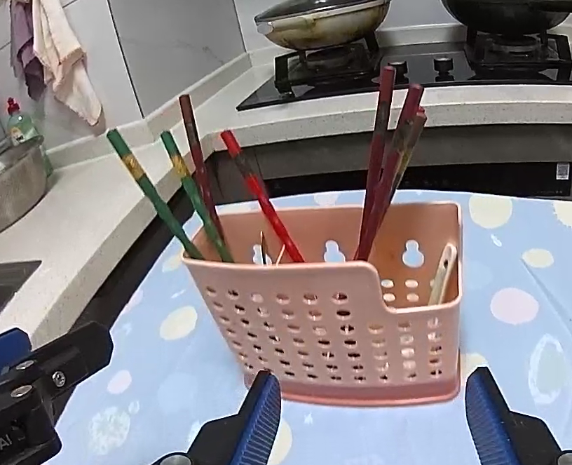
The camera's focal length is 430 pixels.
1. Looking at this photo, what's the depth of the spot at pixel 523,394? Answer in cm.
Somewhere near 28.0 centimeters.
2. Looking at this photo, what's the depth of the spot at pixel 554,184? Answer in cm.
Somewhere near 68.7 centimeters.
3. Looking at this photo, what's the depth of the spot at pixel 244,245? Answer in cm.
Somewhere near 33.8 centimeters.
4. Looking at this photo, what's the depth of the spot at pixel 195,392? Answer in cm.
Somewhere near 37.5 centimeters.
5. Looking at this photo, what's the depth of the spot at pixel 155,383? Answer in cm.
Somewhere near 39.4 centimeters.
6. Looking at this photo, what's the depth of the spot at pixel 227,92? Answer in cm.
Somewhere near 108.4 centimeters.
